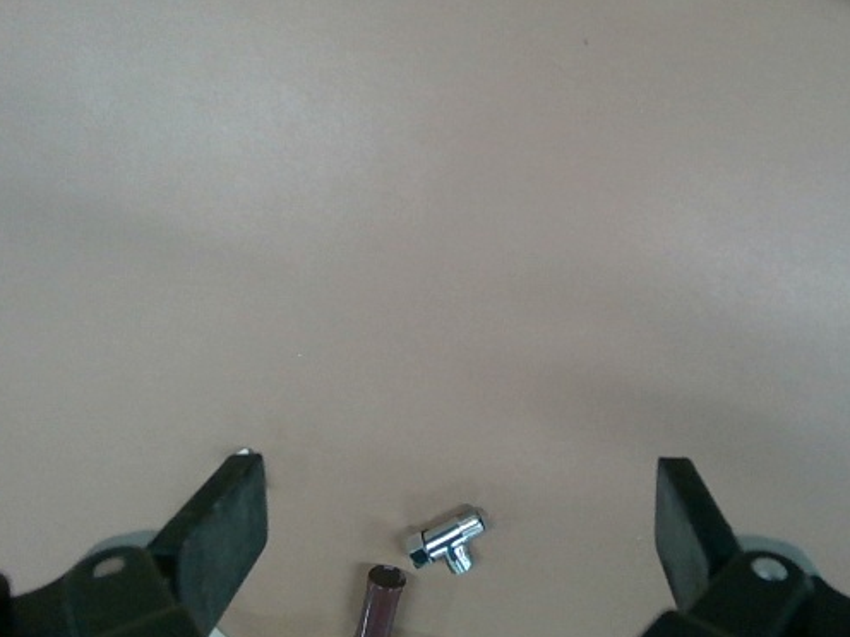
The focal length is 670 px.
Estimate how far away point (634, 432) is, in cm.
51.7
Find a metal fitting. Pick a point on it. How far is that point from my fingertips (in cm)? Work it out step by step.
Where the fingertips would meet: pixel (460, 494), depth ≈ 16.4 cm
Metal fitting: pixel (446, 540), depth ≈ 49.6 cm
Ahead = object depth − fingertip depth = 49.6 − 16.4 = 33.2 cm
Right of the fingertips ≈ -3.2 cm
Down from the fingertips ≈ 16.0 cm
Distance = √(ahead² + right² + down²) = √(33.2² + (-3.2)² + 16.0²) = 37.0 cm
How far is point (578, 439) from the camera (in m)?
0.515
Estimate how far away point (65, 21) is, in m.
0.480
